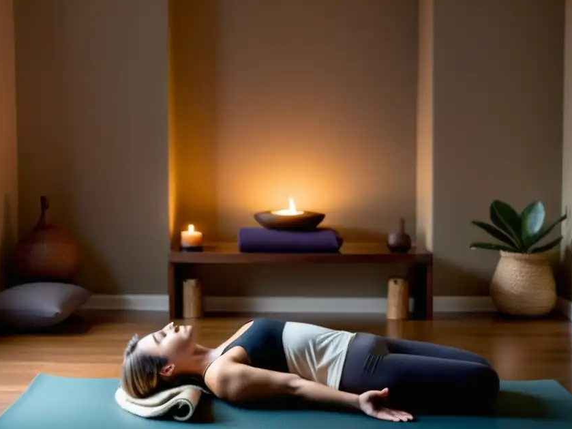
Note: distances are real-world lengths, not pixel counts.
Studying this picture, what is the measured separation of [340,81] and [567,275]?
6.14 feet

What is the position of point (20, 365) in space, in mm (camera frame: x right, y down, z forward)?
(-1204, 684, 3763)

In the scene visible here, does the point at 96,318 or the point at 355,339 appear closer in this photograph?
the point at 355,339

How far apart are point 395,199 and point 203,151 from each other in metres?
1.29

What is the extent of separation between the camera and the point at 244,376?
9.65 ft

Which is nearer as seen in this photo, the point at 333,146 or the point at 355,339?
the point at 355,339

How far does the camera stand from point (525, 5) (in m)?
5.04

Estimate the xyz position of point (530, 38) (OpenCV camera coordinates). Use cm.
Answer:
(149, -107, 506)

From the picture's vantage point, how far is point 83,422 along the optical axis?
9.51 ft

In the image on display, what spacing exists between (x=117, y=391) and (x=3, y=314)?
1.54 metres

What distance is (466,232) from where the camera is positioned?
16.8 feet

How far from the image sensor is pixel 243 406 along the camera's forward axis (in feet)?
10.0

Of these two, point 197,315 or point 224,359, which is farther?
point 197,315

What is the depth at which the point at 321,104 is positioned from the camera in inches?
212

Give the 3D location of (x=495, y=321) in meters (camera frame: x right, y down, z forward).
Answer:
(1.23, 0.62, 4.82)

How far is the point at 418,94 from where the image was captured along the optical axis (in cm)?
540

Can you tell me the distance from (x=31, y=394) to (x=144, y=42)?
260 cm

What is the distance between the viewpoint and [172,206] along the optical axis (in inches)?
205

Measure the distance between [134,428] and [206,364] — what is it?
0.37 m

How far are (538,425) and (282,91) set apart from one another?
3080 millimetres

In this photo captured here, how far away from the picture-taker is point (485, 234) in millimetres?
5119
